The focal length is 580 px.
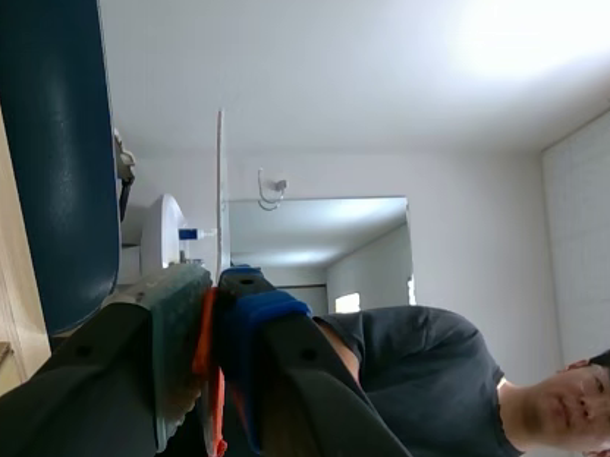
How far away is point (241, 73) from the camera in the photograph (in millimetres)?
2027

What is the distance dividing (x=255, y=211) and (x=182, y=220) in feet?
1.354

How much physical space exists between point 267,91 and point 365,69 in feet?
1.217

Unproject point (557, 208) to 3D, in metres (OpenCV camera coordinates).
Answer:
(1.216, -0.091, 2.852)

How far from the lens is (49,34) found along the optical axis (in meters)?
0.516

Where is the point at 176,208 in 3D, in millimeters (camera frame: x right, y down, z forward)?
(-568, -86, 2523)

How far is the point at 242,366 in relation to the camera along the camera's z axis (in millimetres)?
100

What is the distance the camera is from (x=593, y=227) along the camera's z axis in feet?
8.572

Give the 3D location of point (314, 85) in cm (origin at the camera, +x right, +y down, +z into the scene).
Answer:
(3.1, -52.1, 215.5)

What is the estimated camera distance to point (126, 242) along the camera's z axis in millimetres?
2634

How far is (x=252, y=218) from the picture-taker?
2973 mm

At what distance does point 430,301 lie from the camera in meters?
2.813

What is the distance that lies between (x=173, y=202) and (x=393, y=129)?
102.0 centimetres

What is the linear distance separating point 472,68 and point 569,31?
32.1 cm

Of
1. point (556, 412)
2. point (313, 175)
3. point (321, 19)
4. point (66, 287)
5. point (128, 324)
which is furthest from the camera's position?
point (313, 175)

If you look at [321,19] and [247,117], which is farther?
[247,117]

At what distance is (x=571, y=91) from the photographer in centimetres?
231.9

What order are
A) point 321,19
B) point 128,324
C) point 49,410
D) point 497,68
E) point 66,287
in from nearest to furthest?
point 49,410
point 128,324
point 66,287
point 321,19
point 497,68

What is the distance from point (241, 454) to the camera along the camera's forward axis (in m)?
1.053

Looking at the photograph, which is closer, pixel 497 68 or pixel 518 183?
pixel 497 68

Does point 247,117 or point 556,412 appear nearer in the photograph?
point 556,412

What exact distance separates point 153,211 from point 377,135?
106.7 centimetres

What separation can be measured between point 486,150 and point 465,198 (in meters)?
0.265
